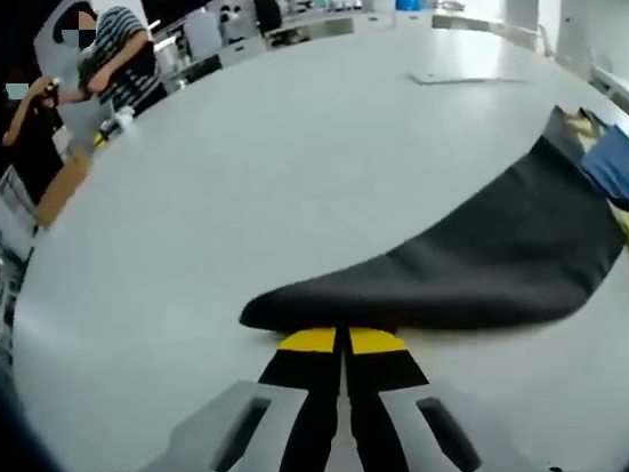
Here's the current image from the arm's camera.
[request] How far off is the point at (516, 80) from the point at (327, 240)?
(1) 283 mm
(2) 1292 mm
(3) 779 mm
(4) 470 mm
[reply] 4
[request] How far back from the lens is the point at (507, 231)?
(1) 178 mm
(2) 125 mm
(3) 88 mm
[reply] 2
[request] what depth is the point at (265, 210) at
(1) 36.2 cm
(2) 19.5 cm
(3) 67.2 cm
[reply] 2
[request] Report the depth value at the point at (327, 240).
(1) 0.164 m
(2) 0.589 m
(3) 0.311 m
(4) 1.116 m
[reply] 1
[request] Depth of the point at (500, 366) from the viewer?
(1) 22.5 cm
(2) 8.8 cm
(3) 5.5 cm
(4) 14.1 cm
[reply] 2
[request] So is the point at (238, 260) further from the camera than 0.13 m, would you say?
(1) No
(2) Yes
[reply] 2
